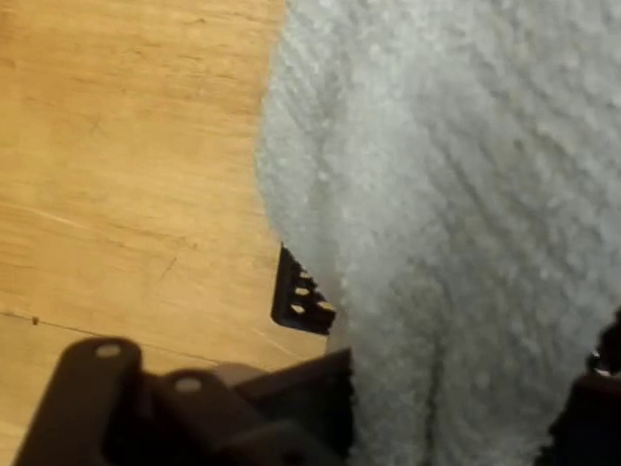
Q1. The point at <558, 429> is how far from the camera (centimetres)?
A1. 12.6

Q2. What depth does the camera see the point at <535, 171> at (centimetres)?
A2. 10.5

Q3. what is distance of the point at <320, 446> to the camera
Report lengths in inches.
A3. 3.8

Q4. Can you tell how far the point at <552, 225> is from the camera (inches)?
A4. 4.2

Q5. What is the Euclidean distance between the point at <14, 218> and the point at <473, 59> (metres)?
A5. 0.369

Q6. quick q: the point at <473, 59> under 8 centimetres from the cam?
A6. No

